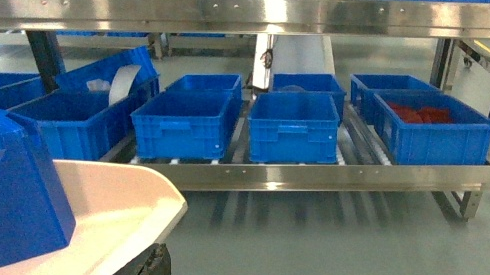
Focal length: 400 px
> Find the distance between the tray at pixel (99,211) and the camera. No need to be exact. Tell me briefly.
0.31 m from the camera.
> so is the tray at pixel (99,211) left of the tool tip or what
Yep
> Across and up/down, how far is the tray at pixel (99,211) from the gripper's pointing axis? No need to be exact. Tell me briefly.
Move 0.16 m to the left and 0.11 m down.
